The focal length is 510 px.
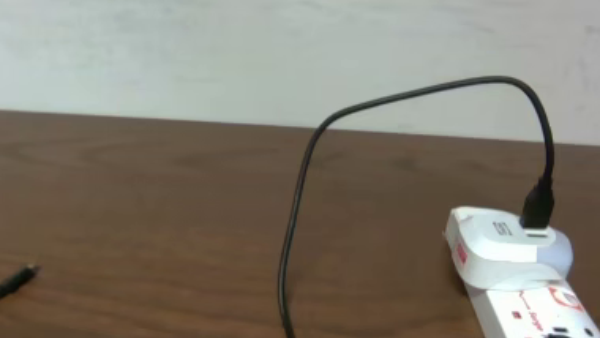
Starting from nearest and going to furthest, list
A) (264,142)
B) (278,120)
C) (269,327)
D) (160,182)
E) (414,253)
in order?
1. (269,327)
2. (414,253)
3. (160,182)
4. (264,142)
5. (278,120)

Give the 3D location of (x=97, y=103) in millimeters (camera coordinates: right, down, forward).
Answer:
(-244, -79, 607)

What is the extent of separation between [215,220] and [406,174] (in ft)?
0.67

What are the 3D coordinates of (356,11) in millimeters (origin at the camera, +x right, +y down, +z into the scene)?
(58, -165, 558)

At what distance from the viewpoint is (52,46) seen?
57.9 cm

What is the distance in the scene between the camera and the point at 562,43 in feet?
1.89

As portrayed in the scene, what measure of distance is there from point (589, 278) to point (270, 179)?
280 mm

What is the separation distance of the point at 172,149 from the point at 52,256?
200 millimetres

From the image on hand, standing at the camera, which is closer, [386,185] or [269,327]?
[269,327]

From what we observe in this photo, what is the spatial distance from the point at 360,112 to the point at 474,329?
326 millimetres

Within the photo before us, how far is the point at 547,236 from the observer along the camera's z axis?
35.0 centimetres

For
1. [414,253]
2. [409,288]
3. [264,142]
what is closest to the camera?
[409,288]

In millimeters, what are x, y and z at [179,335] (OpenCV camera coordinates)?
(-77, 106, 315)

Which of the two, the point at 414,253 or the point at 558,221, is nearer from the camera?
the point at 414,253

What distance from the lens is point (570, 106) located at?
23.89 inches

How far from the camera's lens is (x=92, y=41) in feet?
1.89

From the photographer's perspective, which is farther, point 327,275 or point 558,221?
point 558,221

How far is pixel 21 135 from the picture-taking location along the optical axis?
1.845 feet

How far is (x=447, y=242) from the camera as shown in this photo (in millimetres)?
424

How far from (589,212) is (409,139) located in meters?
0.20

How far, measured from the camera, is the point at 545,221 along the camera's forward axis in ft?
1.17

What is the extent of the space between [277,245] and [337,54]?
26.0 centimetres

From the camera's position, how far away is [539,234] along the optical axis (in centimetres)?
35.1
